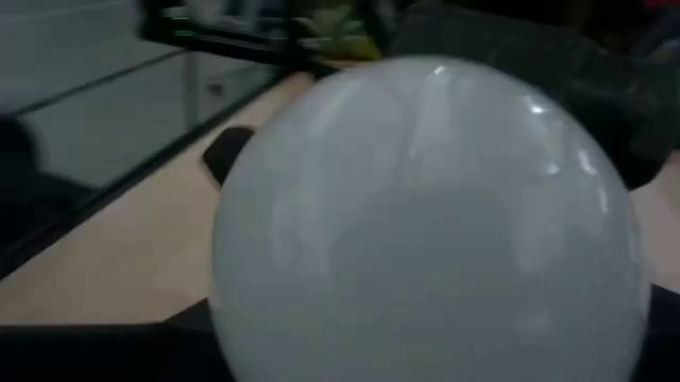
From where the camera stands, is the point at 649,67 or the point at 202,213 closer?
the point at 649,67

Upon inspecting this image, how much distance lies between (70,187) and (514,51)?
0.30 m

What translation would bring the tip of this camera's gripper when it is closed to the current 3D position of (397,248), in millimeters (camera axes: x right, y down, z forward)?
(-2, -10, -56)

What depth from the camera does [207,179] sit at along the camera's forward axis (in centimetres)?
27.0

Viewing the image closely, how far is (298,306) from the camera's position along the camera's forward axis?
53 mm

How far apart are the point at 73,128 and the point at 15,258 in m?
1.82

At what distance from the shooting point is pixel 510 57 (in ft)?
0.23

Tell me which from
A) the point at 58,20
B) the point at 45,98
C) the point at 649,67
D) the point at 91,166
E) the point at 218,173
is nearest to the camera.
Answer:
the point at 649,67

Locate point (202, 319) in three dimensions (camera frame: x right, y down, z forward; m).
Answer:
(-0.025, 0.022, 0.060)

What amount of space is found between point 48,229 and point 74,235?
1.6 cm

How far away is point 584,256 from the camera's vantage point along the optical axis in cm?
5.1

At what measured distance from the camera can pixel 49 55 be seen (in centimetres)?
201.8

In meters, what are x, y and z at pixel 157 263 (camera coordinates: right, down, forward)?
(-0.111, 0.042, 0.206)

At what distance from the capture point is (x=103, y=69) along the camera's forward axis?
79.28 inches

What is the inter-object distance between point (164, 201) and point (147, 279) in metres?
0.07

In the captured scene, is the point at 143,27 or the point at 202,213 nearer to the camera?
the point at 202,213

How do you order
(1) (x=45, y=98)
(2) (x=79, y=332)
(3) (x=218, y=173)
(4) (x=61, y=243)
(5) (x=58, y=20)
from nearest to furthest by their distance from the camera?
(2) (x=79, y=332) < (3) (x=218, y=173) < (4) (x=61, y=243) < (1) (x=45, y=98) < (5) (x=58, y=20)

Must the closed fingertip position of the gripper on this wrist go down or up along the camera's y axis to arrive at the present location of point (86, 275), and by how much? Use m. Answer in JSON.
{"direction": "down", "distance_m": 0.028}

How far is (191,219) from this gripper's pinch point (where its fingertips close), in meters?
0.17

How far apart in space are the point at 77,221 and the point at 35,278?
45 millimetres

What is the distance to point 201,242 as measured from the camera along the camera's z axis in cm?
22.1

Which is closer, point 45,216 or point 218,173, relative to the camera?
point 218,173

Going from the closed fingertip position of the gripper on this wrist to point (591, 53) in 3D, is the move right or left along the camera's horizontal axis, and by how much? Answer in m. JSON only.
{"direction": "right", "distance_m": 0.039}

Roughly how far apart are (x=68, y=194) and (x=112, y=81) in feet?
7.42

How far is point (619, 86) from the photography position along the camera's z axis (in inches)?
2.54

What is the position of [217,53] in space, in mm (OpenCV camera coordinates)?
(-184, -204, 502)

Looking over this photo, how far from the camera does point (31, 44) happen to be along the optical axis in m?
2.05
